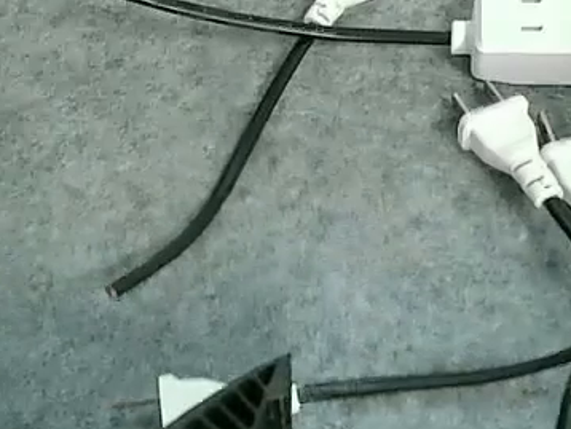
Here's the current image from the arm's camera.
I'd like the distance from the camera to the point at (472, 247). Approximately 22.7 centimeters.
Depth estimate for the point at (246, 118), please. Approximately 25.5 centimeters.
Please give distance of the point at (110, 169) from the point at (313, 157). Approximately 6.8 centimeters.
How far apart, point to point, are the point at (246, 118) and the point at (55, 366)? Approximately 10.3 centimeters.
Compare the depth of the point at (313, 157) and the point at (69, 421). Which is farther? The point at (313, 157).
